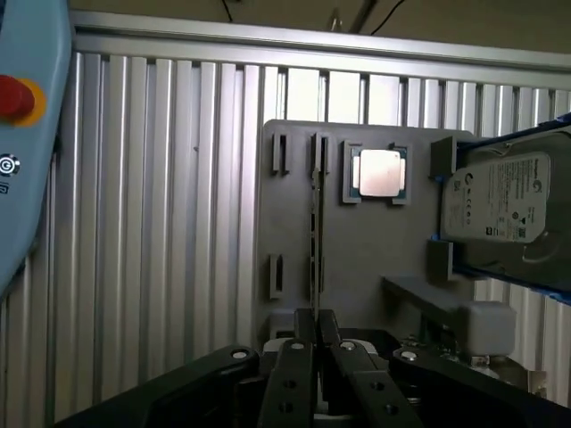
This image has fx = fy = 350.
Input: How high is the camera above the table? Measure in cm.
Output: 33.0 centimetres
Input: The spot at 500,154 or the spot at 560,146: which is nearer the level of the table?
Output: the spot at 500,154
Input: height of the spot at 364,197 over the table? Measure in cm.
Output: 1.5 centimetres
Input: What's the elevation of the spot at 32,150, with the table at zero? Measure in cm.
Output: 4.2 centimetres
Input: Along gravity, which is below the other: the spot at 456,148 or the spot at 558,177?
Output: the spot at 456,148
